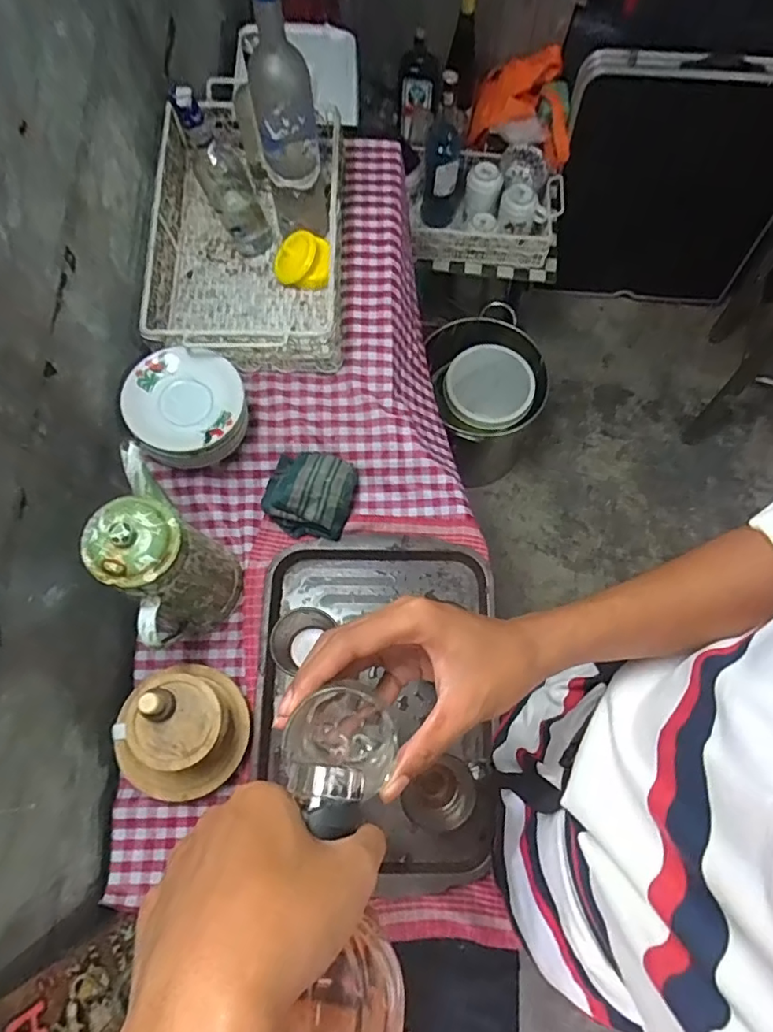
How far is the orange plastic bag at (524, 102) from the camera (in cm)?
128.0
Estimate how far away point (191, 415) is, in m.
0.696
